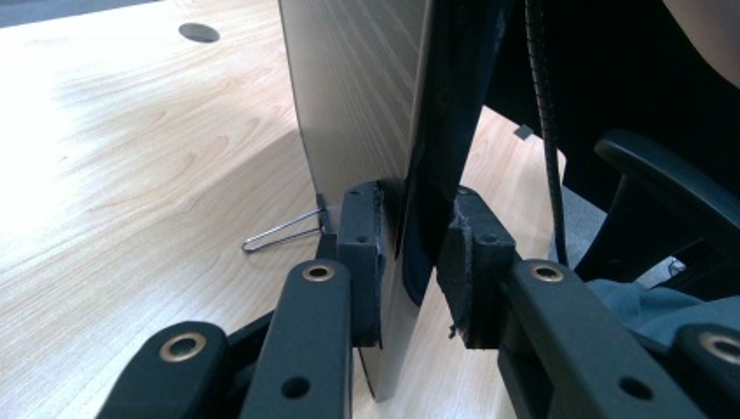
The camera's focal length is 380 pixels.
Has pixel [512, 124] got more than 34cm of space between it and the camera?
Yes
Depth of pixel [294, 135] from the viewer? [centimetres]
About 41.7cm.
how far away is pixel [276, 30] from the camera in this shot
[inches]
Pixel [276, 30] sits about 22.2in away.
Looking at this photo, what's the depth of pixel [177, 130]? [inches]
14.4in.
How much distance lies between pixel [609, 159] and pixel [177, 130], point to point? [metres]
I get 0.465m.
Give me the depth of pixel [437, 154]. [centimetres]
Approximately 7.7cm.
